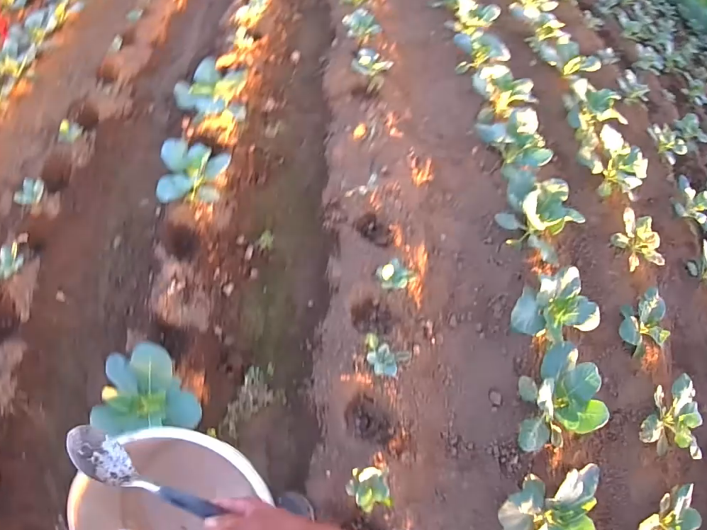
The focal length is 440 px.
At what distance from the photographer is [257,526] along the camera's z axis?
1.359ft

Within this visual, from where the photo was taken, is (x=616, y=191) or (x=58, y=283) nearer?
(x=58, y=283)

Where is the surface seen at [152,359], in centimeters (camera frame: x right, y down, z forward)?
(-56.7, 28.5, 114.0)

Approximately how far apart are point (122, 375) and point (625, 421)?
5.951ft

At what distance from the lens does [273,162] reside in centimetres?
180.3

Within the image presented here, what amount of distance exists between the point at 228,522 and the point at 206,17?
7.969 feet

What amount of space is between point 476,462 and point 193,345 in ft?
3.414

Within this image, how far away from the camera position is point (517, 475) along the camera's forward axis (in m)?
1.293

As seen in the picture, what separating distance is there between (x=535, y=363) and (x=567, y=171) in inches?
43.13

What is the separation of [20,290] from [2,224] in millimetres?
438

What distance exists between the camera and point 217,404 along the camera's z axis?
4.259ft

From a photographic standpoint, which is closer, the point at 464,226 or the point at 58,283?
the point at 58,283

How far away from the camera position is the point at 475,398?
145.1 cm

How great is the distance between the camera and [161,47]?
1.912 m

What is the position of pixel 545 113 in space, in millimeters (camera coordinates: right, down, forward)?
(1167, -841, 2265)

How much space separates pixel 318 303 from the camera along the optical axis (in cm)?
152.8

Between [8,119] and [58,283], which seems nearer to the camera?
[58,283]

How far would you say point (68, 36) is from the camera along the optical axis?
186.4 cm

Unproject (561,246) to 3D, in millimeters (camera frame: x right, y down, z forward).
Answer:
(936, -63, 1783)

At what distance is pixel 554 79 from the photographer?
7.255 ft

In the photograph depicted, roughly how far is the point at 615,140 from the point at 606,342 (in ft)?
2.985
